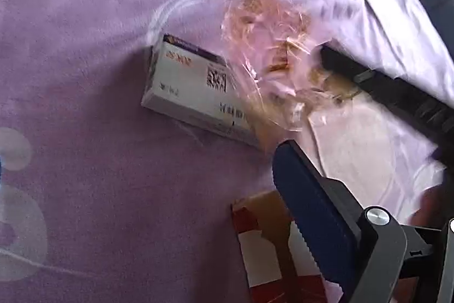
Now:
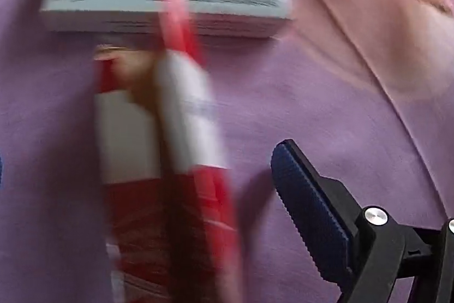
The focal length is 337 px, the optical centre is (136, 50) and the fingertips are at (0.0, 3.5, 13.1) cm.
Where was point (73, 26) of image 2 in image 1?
[162, 110]
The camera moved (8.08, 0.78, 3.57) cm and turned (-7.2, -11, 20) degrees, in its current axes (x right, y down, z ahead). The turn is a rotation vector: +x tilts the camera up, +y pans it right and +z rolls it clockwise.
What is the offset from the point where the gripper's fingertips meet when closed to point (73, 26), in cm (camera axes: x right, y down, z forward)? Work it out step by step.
In image 1: (162, 110)
Lens distortion: small
With the camera's turn undone = (162, 110) rotated by (7.2, 11, -20) degrees = (239, 45)
Shift in x = 239 − 73 = 166 px
Pixels from centre = 239 − 136 = 103 px
Depth = (focal length × move right − pixels from centre × move ahead) / shift = (337 × 8.08 − 103 × 3.57) / 166 = (2722.96 − 367.71) / 166 = 2355.25 / 166 = 14.2 cm
Right of the camera = (x − centre x) × depth / focal length = (73 − 136) × 14.2 / 337 = -2.7 cm
Down from the camera = (y − centre y) × depth / focal length = (26 − 50) × 14.2 / 337 = -1.0 cm
Offset = (right, down, depth) − fingertips = (-2.7, -1.0, 14.2) − (0.0, 3.5, 13.1) = (-2.7, -4.5, 1.1) cm
Between the fingers? no
